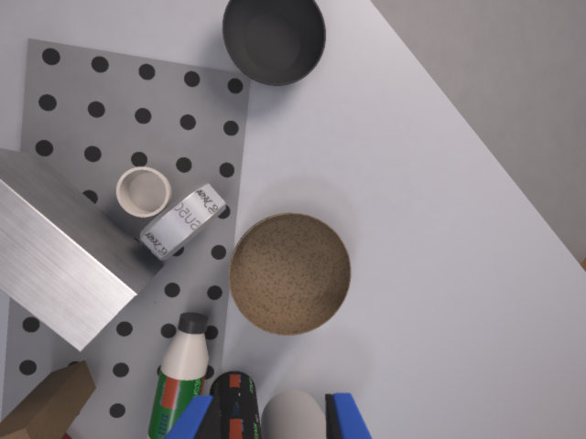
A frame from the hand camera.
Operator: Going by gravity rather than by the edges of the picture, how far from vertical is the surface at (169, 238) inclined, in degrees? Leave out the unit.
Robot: 70
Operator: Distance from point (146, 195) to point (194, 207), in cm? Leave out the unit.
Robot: 9.5
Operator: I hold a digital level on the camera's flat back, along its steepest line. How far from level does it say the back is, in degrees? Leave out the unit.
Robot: 10
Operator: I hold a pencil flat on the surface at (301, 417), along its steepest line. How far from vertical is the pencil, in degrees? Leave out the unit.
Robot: 3
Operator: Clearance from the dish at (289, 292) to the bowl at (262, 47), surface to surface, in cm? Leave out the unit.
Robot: 13.4
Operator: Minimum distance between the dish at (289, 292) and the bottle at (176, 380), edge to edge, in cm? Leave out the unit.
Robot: 3.6
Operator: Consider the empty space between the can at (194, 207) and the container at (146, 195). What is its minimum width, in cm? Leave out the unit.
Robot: 0.5
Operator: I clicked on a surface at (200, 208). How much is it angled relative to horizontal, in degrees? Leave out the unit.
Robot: 33
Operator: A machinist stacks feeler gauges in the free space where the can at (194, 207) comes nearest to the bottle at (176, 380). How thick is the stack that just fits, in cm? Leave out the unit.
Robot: 6.5
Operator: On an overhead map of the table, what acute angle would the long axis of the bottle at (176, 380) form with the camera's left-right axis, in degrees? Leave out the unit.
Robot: 78
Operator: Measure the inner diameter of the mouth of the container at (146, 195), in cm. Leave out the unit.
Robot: 4.4
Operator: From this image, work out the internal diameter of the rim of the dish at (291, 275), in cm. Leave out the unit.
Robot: 12.8
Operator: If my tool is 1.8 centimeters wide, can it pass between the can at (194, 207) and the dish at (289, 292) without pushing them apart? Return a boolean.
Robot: true
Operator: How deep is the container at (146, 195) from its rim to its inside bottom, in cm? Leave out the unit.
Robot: 2.7
